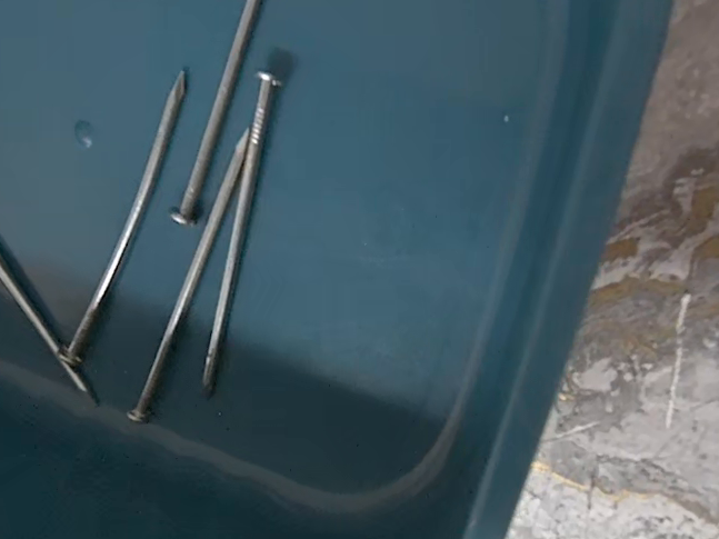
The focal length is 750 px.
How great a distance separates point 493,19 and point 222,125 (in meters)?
0.073

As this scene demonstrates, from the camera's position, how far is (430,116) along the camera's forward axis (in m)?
0.194

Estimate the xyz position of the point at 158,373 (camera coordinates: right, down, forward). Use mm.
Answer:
(-59, 30, 219)

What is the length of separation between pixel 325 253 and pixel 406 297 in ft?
0.080

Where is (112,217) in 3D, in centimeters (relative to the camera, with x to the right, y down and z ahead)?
(-7.1, -1.2, 22.1)

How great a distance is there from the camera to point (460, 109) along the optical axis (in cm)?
19.2

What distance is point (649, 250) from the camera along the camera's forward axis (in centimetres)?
19.4

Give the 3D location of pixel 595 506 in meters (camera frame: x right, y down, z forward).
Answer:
(0.068, 0.064, 0.206)

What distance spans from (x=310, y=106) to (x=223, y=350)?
67 mm

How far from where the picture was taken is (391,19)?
19.4 cm

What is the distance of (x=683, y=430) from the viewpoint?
0.648 ft

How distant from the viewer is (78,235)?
224 millimetres

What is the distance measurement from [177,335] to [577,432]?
0.117m

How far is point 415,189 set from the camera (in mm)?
196

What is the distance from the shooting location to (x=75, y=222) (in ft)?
0.735

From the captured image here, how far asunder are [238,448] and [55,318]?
6.7 cm

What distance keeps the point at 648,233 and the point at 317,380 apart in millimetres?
94

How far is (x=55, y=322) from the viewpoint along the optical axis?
0.228m
